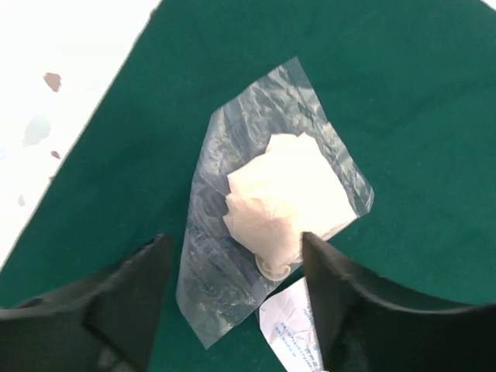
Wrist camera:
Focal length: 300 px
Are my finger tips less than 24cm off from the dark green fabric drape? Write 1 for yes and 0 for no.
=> 1
